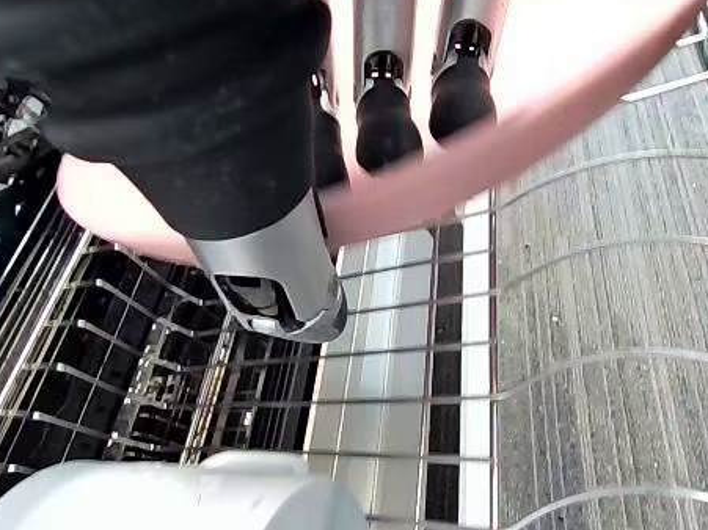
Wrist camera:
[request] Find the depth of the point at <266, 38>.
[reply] 5.0cm from the camera.
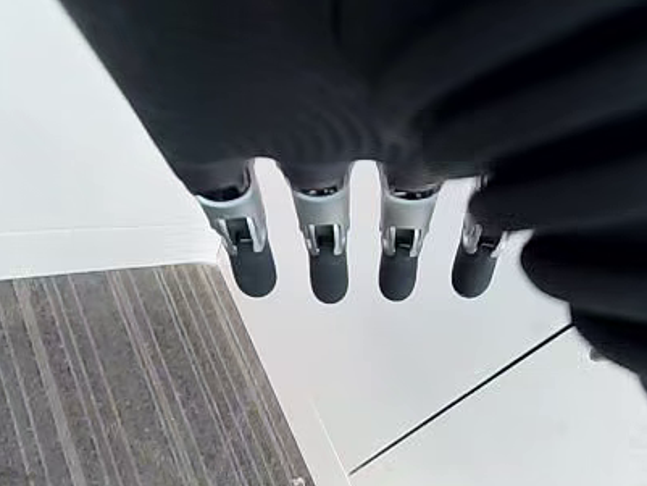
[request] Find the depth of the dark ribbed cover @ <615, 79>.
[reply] 5.3cm from the camera.
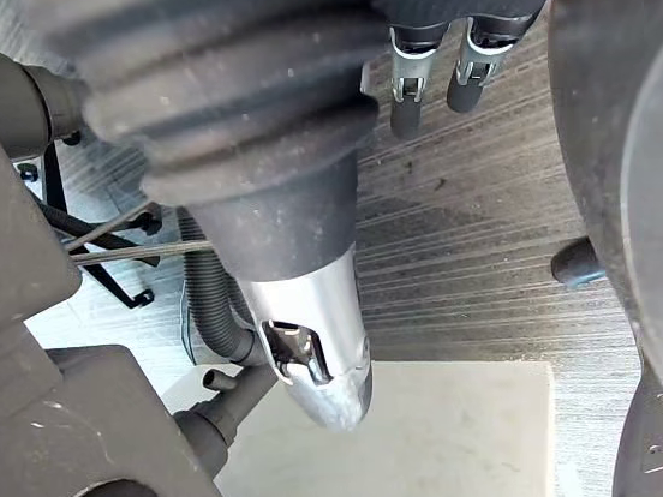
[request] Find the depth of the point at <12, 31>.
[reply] 82.4cm from the camera.
